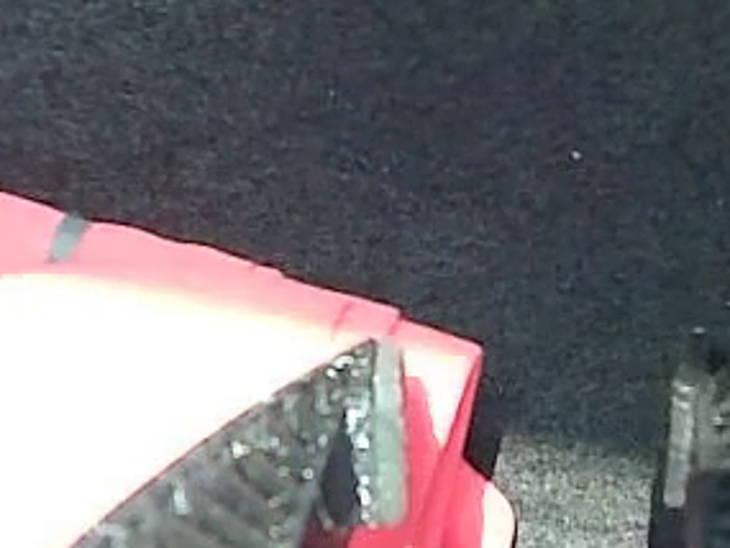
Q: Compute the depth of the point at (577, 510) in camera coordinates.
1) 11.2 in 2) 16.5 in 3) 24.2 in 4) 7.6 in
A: 4
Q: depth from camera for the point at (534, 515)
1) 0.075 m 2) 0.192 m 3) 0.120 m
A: 2
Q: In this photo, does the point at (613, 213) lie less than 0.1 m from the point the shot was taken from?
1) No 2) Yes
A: 1
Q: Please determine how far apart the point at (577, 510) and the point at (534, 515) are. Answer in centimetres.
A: 0.7 cm
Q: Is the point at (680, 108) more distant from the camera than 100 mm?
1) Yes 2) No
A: 1
